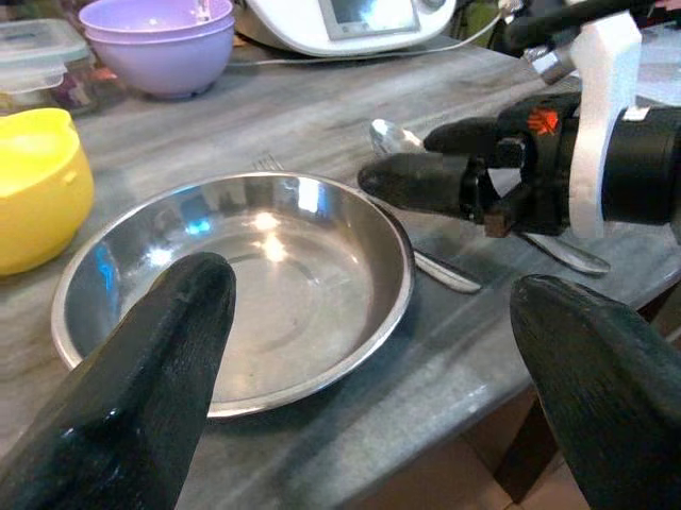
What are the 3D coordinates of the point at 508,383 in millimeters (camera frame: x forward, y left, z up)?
(189, -72, -56)

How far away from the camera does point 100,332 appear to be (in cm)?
18.8

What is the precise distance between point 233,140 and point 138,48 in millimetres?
124

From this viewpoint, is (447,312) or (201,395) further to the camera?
(447,312)

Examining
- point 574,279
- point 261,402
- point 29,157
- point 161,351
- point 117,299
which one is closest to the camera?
point 161,351

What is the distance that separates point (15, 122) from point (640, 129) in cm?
33.4

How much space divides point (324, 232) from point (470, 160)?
9.5cm

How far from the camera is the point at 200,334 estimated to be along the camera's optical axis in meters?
0.08

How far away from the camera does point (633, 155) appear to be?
15.0 centimetres

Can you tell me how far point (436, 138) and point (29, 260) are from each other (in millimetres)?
225

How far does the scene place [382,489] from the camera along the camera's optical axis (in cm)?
16.3

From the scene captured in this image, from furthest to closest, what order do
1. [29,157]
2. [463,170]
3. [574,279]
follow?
[29,157]
[574,279]
[463,170]

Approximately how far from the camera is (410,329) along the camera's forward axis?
20.9 centimetres

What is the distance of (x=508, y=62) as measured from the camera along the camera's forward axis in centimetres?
51.1

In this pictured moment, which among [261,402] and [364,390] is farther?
[364,390]

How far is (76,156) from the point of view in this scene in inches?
9.04

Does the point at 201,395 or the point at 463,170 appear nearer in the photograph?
the point at 201,395

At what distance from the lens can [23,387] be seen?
0.19m

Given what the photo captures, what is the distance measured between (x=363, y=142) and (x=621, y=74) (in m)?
0.23

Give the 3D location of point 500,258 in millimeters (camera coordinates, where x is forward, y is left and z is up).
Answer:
(246, -89, -2)

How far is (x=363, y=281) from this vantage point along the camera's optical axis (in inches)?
8.83

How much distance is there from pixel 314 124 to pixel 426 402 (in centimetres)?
27.7

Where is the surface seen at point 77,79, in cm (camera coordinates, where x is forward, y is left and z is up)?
(39.4, 24.7, 16.3)
